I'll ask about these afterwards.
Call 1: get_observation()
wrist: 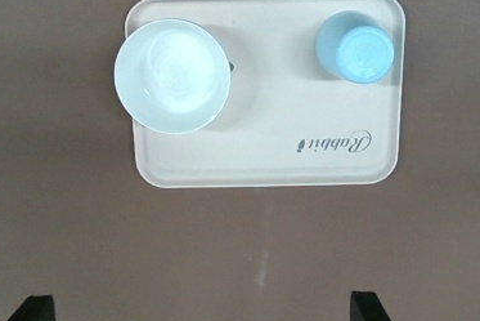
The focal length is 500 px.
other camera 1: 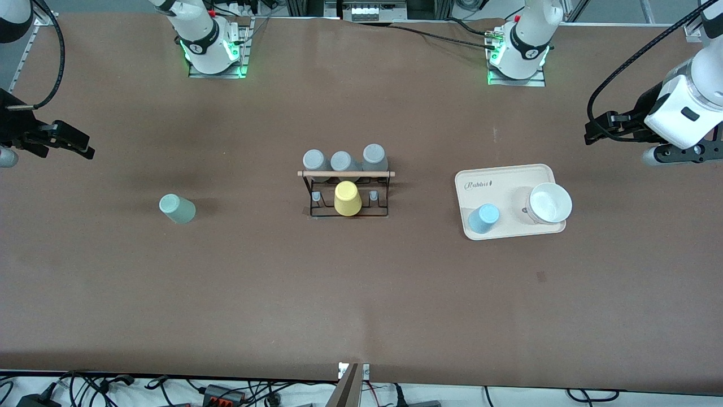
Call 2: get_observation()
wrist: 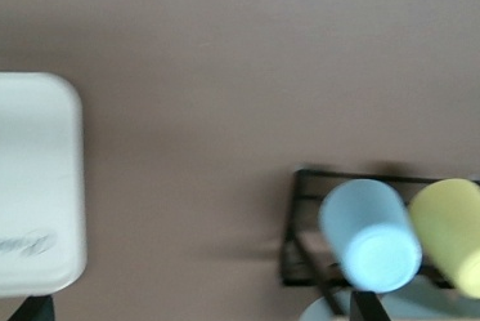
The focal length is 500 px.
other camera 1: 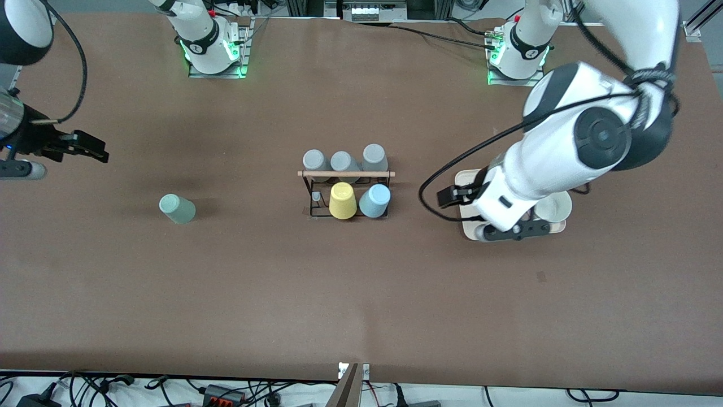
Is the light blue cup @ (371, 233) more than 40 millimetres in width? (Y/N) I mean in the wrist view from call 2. Y.
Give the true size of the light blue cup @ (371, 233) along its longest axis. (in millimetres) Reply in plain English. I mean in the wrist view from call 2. About 99 millimetres.
